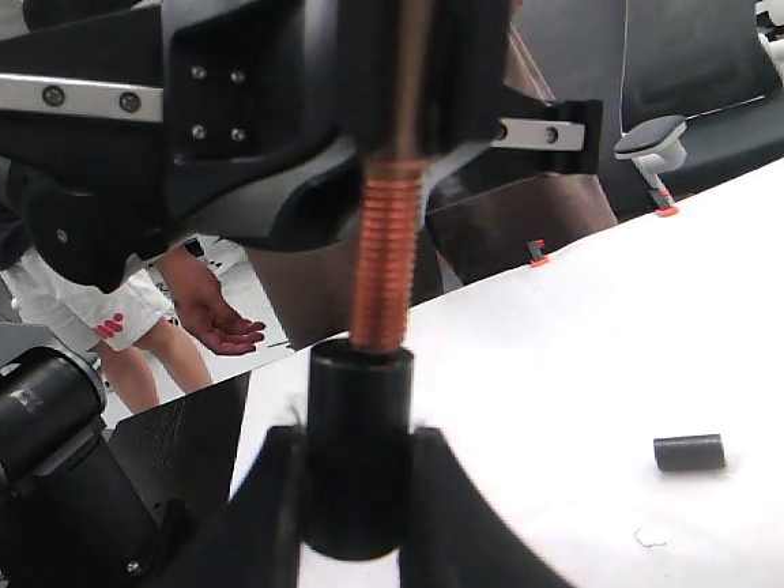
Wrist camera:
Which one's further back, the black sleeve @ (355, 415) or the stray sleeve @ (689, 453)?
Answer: The stray sleeve, by depth.
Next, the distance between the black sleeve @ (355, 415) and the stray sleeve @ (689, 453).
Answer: Around 31.7 centimetres, point to point.
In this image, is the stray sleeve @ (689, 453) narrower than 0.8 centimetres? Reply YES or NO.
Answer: NO
